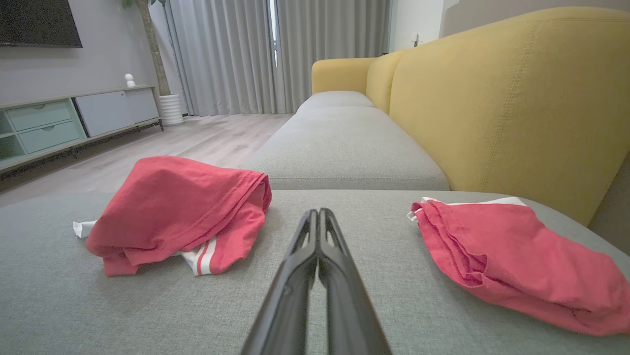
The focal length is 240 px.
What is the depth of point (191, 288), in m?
0.233
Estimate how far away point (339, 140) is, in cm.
74.1
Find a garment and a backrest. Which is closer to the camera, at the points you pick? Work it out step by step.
Garment: pixel (177, 212), depth ≈ 25.7 cm
Backrest: pixel (517, 98), depth ≈ 44.8 cm
Compare the depths: 25.7 < 44.8
Closer to the camera: garment
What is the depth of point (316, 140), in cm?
75.9
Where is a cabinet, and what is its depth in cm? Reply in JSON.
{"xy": [59, 123], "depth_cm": 166.8}
